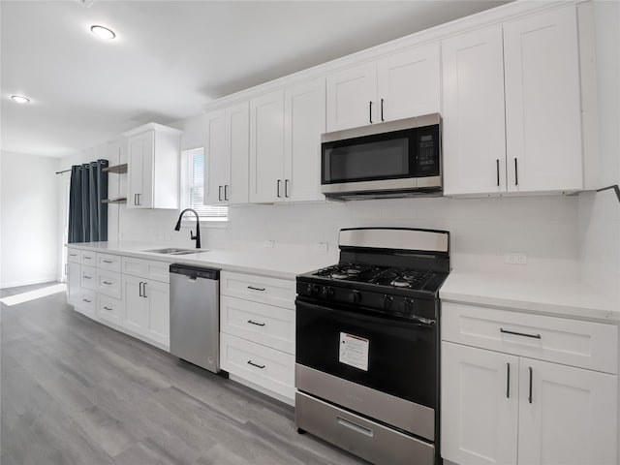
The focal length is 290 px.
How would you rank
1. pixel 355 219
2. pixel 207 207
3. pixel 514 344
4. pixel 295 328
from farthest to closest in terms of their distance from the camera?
pixel 207 207
pixel 355 219
pixel 295 328
pixel 514 344

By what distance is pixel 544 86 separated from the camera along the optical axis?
1.52m

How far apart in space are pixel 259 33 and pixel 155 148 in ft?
7.33

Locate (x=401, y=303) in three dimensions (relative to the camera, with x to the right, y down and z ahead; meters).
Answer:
(0.45, 0.35, 1.44)

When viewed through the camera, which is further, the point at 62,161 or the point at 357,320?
the point at 62,161

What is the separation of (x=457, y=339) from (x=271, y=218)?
1.99 m

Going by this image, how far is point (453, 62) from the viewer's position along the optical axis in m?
1.73

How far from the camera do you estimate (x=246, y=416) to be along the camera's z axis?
6.31 feet

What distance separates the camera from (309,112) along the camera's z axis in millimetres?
2271

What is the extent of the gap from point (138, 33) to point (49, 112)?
2.56m

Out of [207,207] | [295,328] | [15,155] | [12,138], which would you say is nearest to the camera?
[295,328]

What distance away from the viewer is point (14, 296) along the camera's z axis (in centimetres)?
495

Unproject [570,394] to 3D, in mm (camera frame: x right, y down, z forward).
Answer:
(1069, 667, 1200)

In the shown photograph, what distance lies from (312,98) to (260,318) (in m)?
1.69

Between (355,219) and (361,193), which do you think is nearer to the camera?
(361,193)

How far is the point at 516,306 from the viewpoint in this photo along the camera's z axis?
126 cm

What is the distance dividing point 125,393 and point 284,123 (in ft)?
7.90

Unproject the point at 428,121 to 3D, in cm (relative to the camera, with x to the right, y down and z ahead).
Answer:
(70, -66, 173)

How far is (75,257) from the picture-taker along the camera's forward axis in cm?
399

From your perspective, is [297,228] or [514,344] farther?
[297,228]

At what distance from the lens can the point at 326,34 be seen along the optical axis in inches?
81.1

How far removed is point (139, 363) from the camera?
2629 mm

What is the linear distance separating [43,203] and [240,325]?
6.50 m
